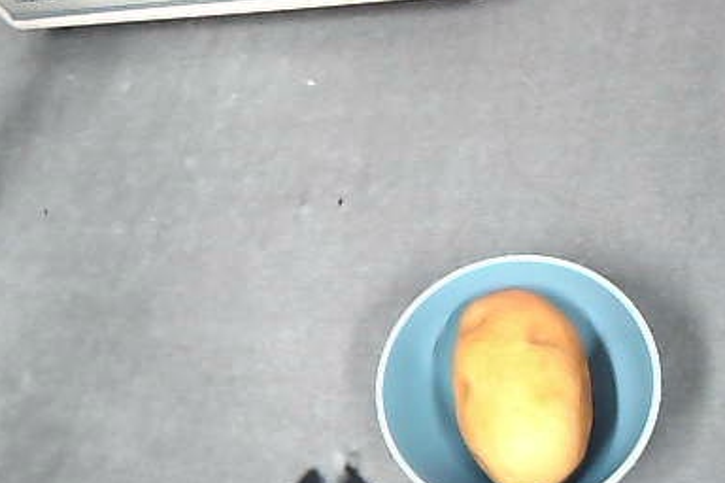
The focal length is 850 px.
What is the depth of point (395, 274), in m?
0.469
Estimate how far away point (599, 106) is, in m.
0.464
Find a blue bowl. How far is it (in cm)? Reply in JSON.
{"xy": [418, 416], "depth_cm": 39.9}
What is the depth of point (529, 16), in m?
0.503
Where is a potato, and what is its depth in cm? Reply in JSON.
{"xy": [522, 378], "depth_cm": 35.5}
